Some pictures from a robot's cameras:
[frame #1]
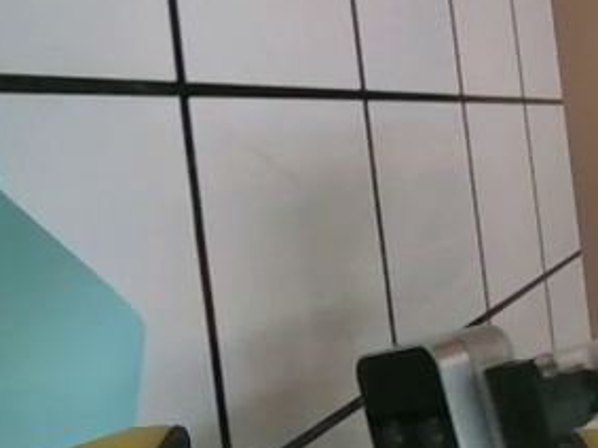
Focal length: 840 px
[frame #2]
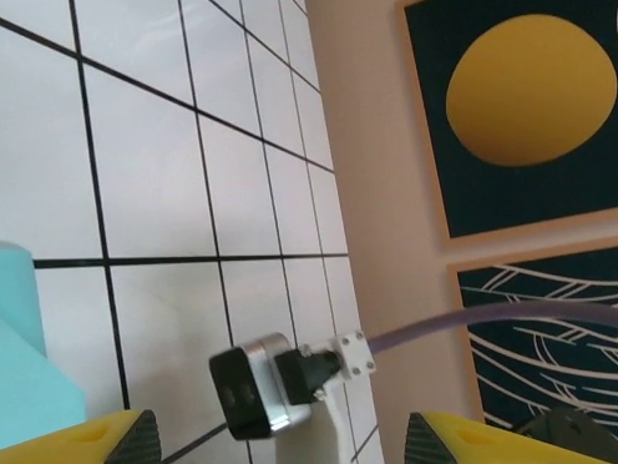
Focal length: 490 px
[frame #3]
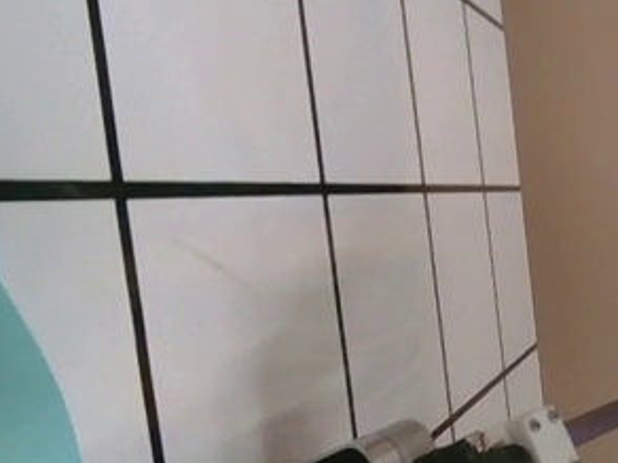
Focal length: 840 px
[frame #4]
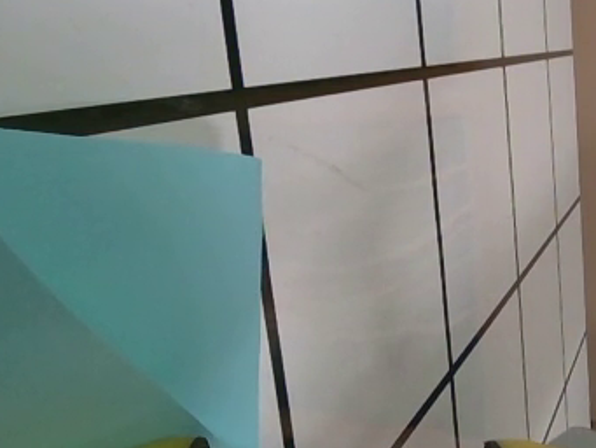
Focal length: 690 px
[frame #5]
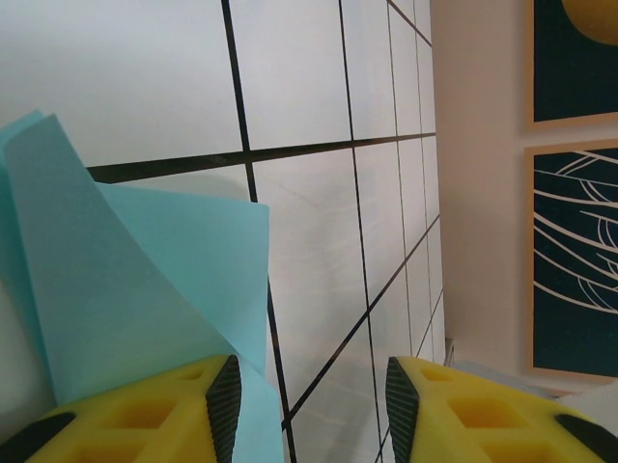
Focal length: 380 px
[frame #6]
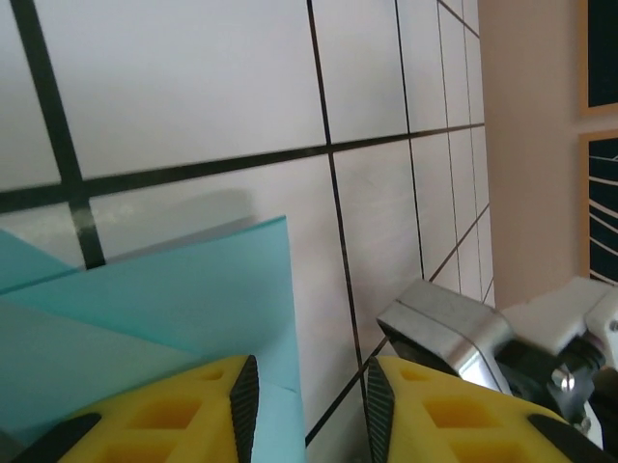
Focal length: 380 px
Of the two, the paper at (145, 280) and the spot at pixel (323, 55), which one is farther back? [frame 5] Probably the spot at pixel (323, 55).
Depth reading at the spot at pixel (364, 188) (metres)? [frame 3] 0.298 meters, roughly.
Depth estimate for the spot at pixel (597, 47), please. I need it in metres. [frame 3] Maybe 0.561 meters.
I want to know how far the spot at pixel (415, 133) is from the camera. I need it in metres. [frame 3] Maybe 0.354 meters.
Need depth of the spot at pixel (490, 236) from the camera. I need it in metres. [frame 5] 0.525 meters, roughly.
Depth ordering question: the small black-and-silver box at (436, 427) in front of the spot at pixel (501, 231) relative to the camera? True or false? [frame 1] True.
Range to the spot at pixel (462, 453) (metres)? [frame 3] Approximately 0.183 meters.
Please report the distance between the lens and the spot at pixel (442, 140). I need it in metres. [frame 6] That's 0.301 meters.
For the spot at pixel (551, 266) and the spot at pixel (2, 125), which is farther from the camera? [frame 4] That would be the spot at pixel (551, 266).
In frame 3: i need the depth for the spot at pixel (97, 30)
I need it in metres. Close to 0.178 meters.
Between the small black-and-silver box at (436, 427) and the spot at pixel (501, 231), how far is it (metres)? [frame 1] About 0.230 meters, straight-line.
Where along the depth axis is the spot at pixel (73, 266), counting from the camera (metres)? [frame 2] 0.204 meters.
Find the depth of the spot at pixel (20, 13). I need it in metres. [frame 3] The depth is 0.159 meters.
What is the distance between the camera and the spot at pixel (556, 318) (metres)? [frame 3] It's 0.578 meters away.
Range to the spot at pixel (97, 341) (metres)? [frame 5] Approximately 0.077 meters.
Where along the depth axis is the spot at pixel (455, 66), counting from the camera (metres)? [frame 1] The spot at pixel (455, 66) sits about 0.376 meters away.
